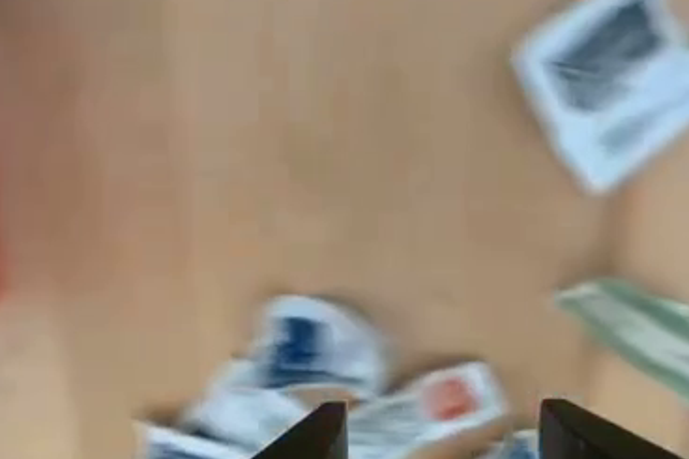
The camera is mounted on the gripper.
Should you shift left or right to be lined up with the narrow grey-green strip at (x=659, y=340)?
Right

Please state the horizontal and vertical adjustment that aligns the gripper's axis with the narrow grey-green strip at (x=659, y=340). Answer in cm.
9.0cm to the right, 2.8cm down

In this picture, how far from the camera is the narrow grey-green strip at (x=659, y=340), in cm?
Around 22.0cm

